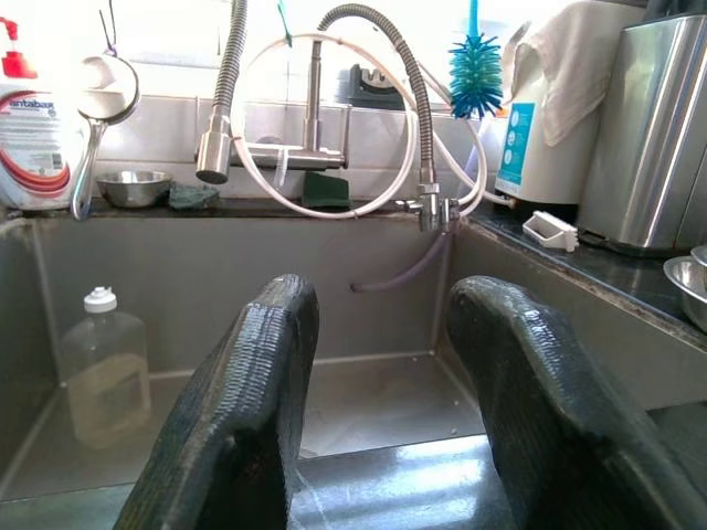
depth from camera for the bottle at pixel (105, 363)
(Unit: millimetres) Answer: ~454 millimetres.
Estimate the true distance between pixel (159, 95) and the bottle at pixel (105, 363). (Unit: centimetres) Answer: ~32.3 centimetres.
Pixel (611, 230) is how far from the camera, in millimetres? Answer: ~482 millimetres.
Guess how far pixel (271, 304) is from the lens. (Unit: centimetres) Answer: ~7.8 centimetres.
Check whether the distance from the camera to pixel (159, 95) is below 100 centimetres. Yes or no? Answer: Yes.
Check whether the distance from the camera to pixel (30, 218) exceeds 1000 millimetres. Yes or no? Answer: No.
